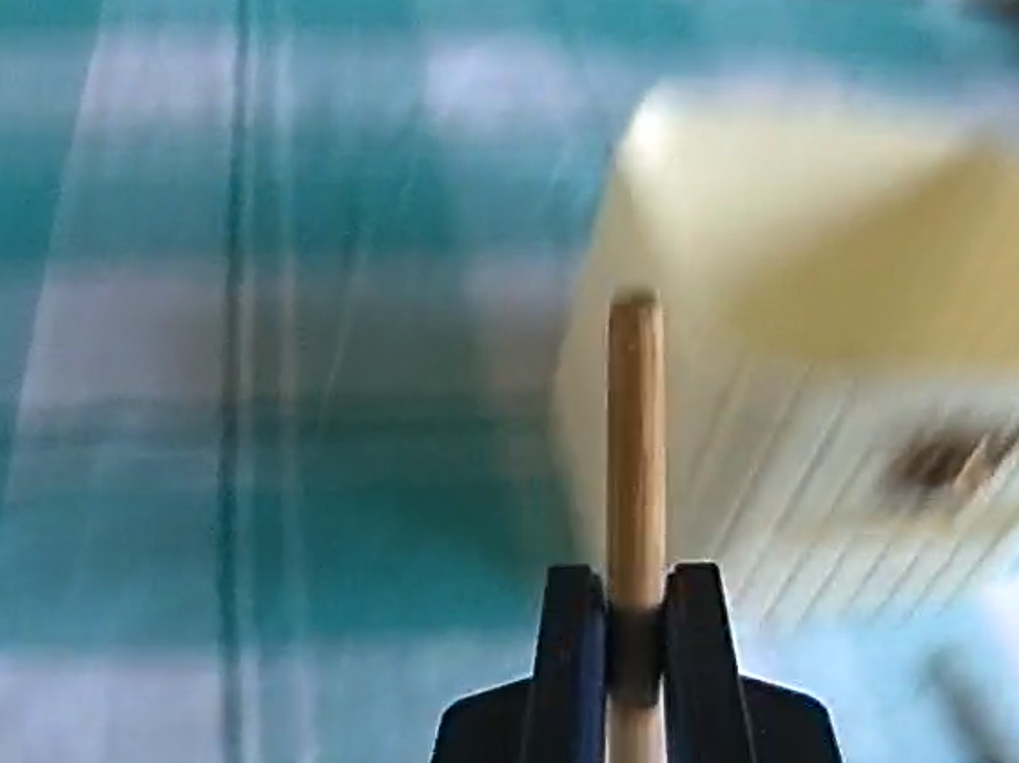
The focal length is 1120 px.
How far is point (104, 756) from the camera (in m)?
0.29
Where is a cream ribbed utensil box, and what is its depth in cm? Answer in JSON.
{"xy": [887, 468], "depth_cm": 31.2}
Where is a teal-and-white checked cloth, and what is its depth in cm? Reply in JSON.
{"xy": [71, 492], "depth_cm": 34.7}
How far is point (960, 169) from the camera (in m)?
0.40
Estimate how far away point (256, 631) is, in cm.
33.0
